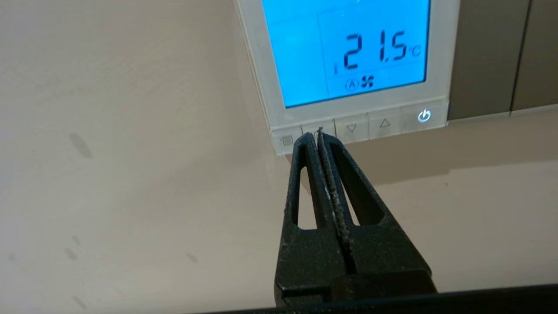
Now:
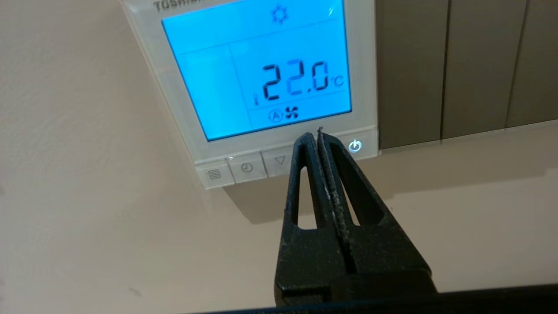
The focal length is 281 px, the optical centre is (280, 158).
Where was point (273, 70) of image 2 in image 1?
[355, 40]
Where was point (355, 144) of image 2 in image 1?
[425, 113]
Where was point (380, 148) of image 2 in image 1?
[448, 119]
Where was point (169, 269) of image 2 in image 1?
[227, 237]
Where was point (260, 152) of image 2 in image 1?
[333, 120]
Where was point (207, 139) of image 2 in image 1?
[286, 106]
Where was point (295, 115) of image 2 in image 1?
[370, 84]
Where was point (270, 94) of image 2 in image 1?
[349, 63]
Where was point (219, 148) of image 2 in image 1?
[296, 115]
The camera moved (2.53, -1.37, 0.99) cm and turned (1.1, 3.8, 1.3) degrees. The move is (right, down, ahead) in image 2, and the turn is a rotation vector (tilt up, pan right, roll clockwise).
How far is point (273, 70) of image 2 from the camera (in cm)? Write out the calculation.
Same point in image 1: (355, 40)
Lens distortion: small
Corrected for the turn = (355, 40) rotated by (-1.1, -3.8, -1.3) degrees = (332, 47)
Shift in x = 332 − 273 = 59 px
Pixels from centre = 332 − 280 = 52 px
Depth = (focal length × move right − pixels from centre × move ahead) / shift = (281 × 2.53 − 52 × 0.99) / 59 = (710.93 − 51.48) / 59 = 659.45 / 59 = 11.2 cm
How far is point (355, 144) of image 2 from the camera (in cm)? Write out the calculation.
Same point in image 1: (425, 113)
Lens distortion: small
Corrected for the turn = (425, 113) rotated by (-1.1, -3.8, -1.3) degrees = (401, 117)
Shift in x = 401 − 355 = 46 px
Pixels from centre = 401 − 280 = 121 px
Depth = (focal length × move right − pixels from centre × move ahead) / shift = (281 × 2.53 − 121 × 0.99) / 46 = (710.93 − 119.79) / 46 = 591.14 / 46 = 12.9 cm
